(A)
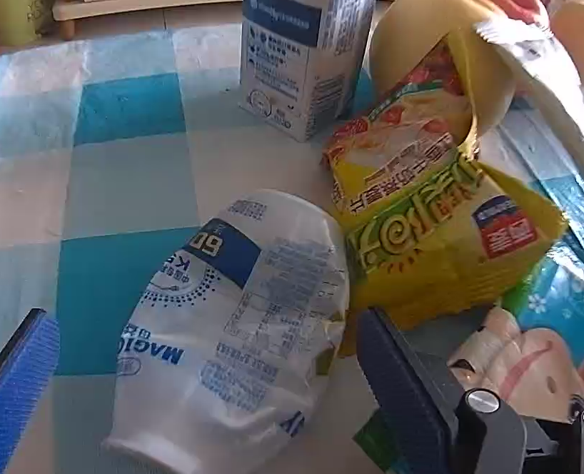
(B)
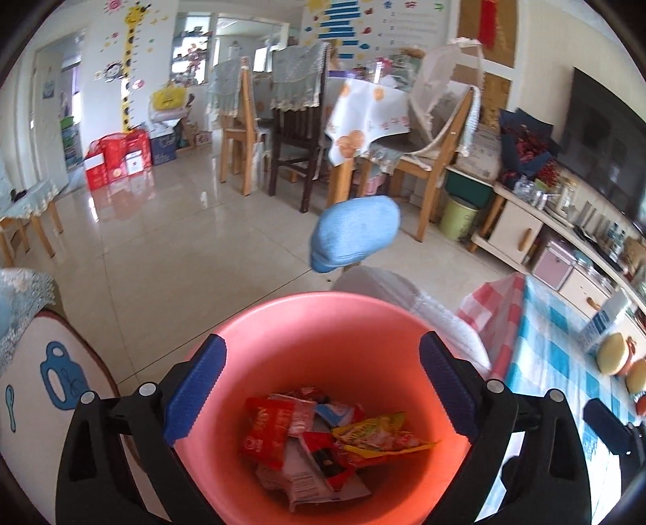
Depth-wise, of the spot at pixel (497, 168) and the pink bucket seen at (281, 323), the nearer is the pink bucket seen at (281, 323).
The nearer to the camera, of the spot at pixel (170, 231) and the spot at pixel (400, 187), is the spot at pixel (170, 231).
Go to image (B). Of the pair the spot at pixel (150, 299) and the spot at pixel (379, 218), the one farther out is the spot at pixel (150, 299).
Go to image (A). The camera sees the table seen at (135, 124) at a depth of 20.0 cm.
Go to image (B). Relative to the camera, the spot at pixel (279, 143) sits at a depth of 134.9 cm.
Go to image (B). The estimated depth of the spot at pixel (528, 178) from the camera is 96.5 cm.
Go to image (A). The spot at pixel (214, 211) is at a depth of 17.3 cm.
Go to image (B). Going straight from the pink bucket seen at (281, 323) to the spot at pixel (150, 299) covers 90.4 cm.
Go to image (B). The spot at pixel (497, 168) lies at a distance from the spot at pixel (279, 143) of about 131.3 cm.
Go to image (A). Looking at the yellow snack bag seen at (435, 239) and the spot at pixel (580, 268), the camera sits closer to the yellow snack bag seen at (435, 239).
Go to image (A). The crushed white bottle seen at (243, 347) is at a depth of 12.0 cm.
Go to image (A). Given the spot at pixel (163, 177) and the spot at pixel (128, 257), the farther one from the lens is the spot at pixel (163, 177).
